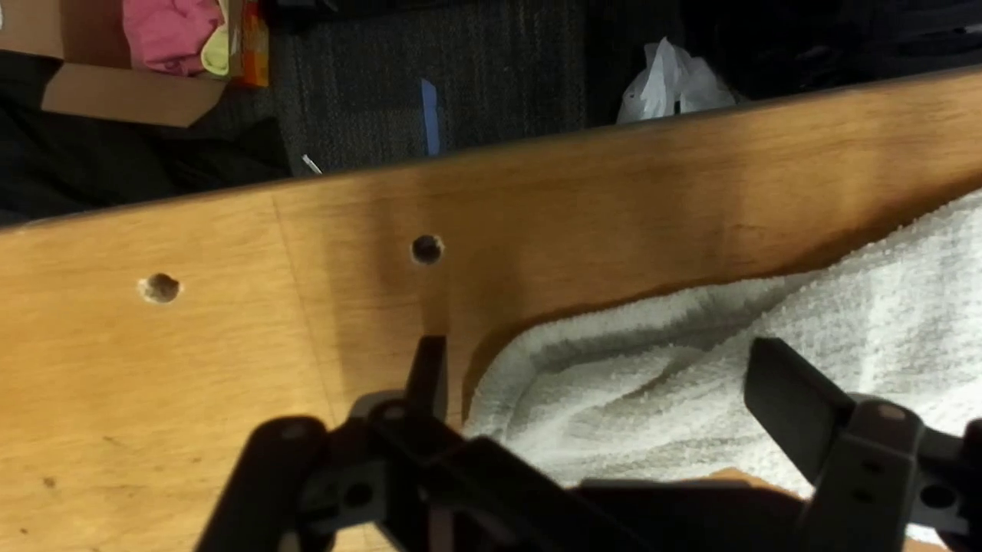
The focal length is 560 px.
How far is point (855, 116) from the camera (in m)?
0.166
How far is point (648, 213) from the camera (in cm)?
17.1
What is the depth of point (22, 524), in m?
0.191
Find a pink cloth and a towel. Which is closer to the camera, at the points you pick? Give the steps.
Pink cloth: at (169, 25), depth ~ 86.8 cm
Towel: at (608, 393), depth ~ 16.5 cm
Comparison: 16.5 < 86.8
Answer: towel
